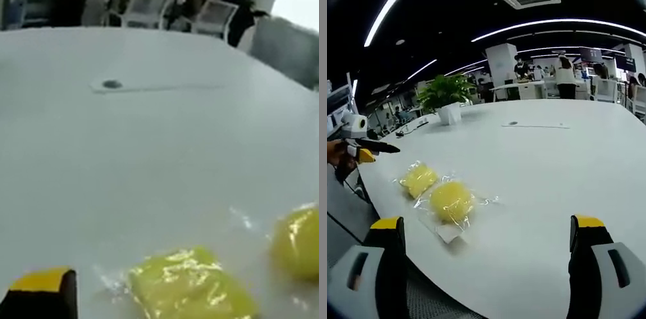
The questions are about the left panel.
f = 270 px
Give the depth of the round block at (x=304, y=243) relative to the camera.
9.1 inches.

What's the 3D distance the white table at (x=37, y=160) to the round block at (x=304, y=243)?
12.7 inches.

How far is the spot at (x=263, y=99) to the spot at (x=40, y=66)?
21.8 inches.

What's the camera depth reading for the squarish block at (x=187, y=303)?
6.8 inches.

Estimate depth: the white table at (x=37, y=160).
12.8 inches.

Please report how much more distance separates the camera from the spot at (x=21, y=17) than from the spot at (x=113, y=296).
87.6 inches.

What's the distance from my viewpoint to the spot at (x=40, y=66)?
22.3 inches.

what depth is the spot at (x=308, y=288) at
9.0 inches.

